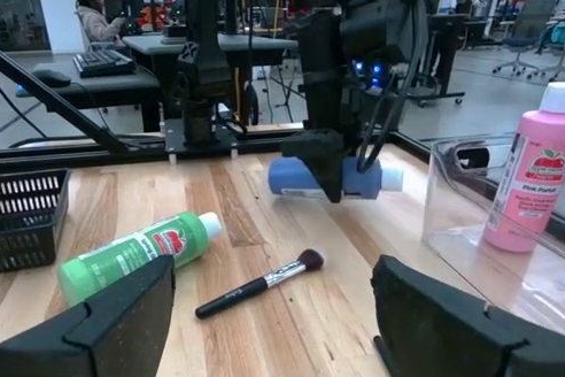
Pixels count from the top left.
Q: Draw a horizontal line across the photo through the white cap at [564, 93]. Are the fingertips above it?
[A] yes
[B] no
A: [B]
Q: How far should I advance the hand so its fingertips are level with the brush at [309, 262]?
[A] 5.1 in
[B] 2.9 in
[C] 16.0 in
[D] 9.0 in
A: [D]
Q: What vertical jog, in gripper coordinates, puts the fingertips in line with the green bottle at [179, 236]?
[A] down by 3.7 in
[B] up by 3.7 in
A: [A]
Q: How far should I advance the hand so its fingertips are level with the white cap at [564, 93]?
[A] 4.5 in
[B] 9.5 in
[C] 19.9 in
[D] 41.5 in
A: [B]
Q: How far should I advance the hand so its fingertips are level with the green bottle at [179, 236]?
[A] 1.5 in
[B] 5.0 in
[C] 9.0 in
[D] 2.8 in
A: [C]
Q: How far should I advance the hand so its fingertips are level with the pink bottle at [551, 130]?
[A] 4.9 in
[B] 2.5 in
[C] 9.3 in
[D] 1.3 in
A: [C]
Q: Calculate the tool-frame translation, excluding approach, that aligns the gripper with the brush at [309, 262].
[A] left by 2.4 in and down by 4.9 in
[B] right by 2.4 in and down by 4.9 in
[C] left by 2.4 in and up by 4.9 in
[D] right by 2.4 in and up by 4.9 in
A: [B]
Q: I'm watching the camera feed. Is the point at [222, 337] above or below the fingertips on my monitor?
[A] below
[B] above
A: [A]
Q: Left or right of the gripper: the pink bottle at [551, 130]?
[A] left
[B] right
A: [B]
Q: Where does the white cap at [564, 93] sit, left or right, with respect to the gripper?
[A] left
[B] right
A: [B]
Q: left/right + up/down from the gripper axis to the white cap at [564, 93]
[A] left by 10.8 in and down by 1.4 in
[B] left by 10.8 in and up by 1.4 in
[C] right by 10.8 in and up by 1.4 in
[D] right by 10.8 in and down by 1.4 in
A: [C]
